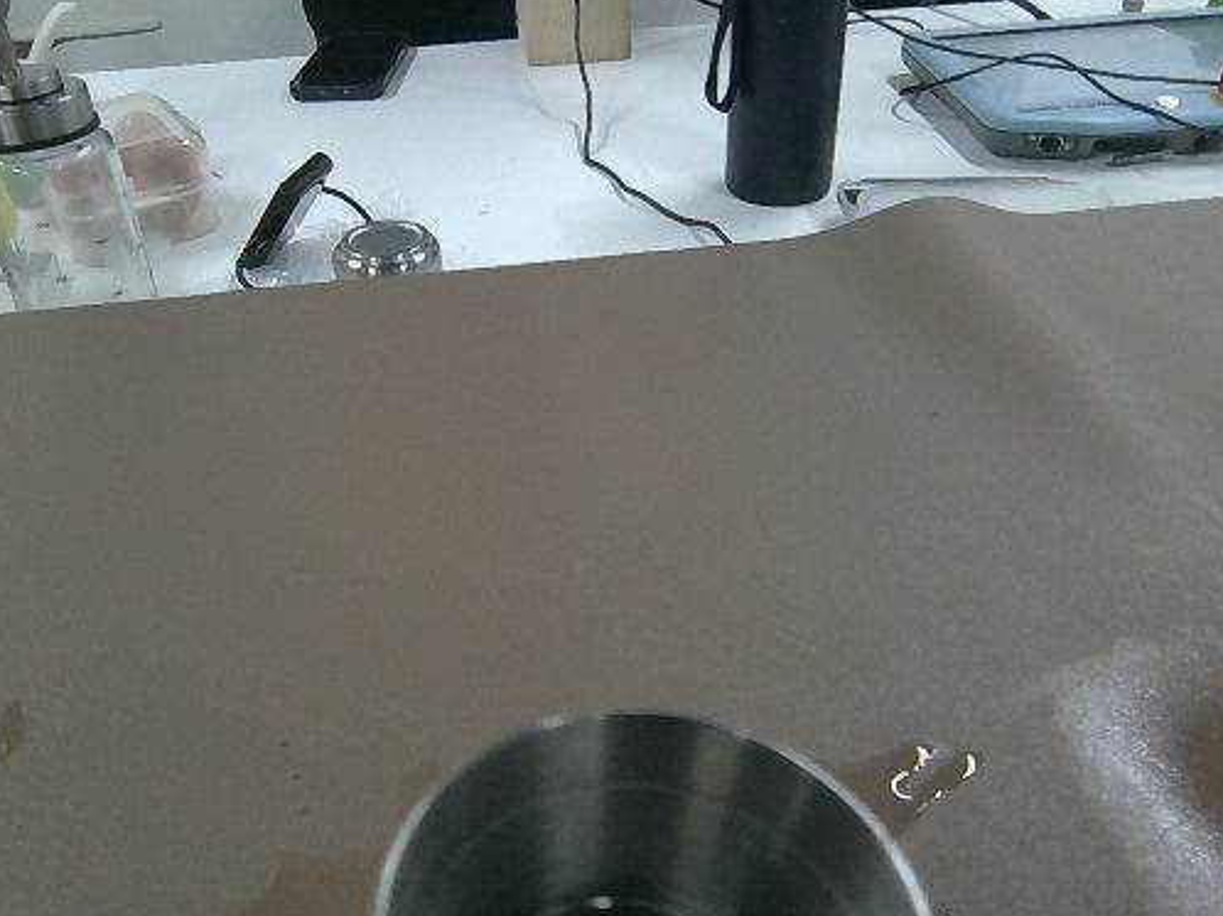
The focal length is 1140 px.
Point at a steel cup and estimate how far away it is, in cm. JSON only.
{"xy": [656, 907], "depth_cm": 21.3}
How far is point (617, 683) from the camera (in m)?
0.27
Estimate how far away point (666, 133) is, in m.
0.86
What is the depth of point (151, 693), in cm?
27.7
